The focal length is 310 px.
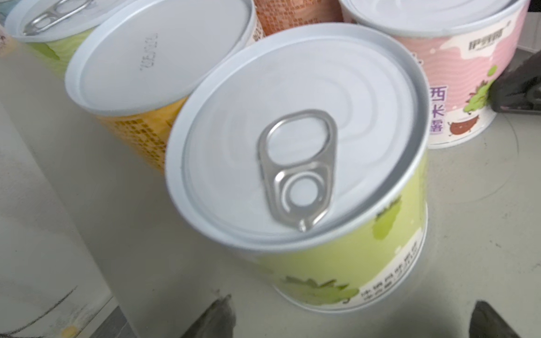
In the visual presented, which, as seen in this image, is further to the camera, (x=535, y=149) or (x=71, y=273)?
(x=71, y=273)

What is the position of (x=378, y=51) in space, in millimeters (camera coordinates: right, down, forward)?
(34, -35, 92)

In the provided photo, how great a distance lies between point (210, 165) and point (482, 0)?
0.327 ft

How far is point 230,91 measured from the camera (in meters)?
0.104

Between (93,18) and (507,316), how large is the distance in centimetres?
20.7

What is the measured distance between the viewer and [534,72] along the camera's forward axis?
92 mm

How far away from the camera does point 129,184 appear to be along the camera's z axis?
0.189 m

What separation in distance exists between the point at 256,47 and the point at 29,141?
0.637 ft

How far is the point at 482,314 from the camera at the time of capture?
77 mm

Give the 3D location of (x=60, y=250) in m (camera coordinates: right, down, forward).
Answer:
(-0.279, 0.100, 0.541)

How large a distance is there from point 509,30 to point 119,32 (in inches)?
6.11

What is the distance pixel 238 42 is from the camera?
11.6 cm

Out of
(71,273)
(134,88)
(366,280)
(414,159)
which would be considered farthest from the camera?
(71,273)

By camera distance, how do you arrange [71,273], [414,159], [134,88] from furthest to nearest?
[71,273] → [134,88] → [414,159]

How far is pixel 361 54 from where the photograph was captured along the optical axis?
0.307 ft

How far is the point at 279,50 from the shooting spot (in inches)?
4.21

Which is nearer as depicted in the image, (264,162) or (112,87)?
(264,162)

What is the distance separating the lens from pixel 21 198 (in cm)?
48.1

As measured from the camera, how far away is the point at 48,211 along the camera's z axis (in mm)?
507

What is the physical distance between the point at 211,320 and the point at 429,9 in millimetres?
110

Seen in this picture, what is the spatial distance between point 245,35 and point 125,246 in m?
0.108

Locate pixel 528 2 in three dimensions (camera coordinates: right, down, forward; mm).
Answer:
(85, -52, 82)

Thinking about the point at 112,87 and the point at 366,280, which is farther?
the point at 112,87
